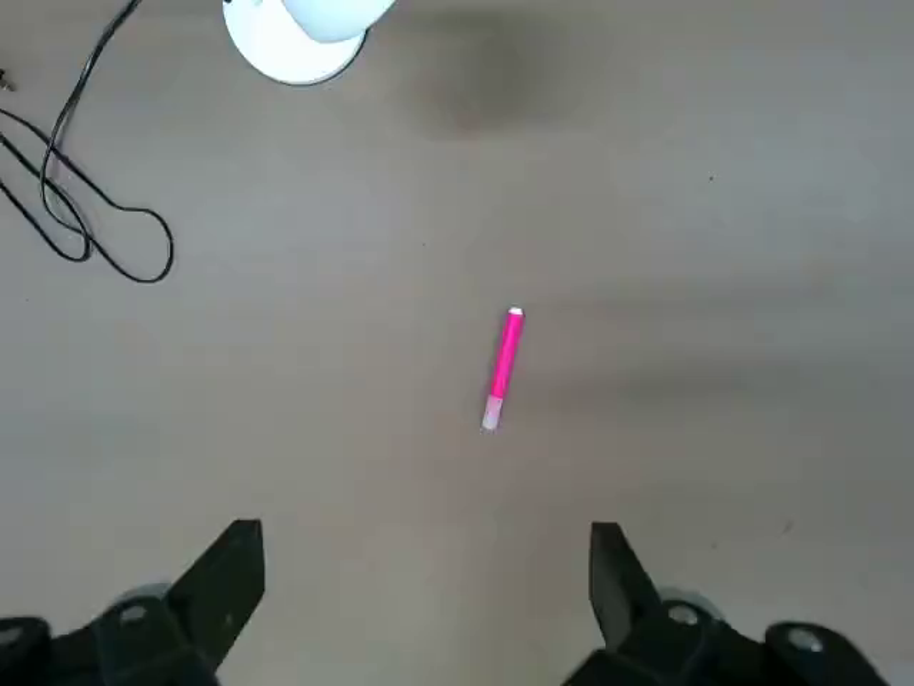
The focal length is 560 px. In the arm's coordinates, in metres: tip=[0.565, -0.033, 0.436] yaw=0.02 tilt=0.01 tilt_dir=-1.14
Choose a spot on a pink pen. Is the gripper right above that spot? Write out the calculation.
Pink pen: pixel (511, 329)
Where the gripper would land: (456, 341)
Gap right in the picture: about 0.058 m
Gap up in the picture: about 0.014 m
Picture right, in the arm's axes = (cos(yaw), sin(yaw)) = (cos(0.02), sin(0.02)) = (1.000, 0.020)
Picture up, in the arm's axes = (-sin(yaw), cos(yaw)) = (-0.020, 1.000)
Move = gap right * picture right + gap up * picture up = 0.058 * (1.000, 0.020) + 0.014 * (-0.020, 1.000) = (0.058, 0.015) m
Target = tip + move = (0.565, -0.033) + (0.058, 0.015) = (0.623, -0.018) m
Distance to move = sqrt(0.058^2 + 0.015^2) = 0.060 m
Lined up (within 0.02 m)? 0.060 >= 0.02, so no
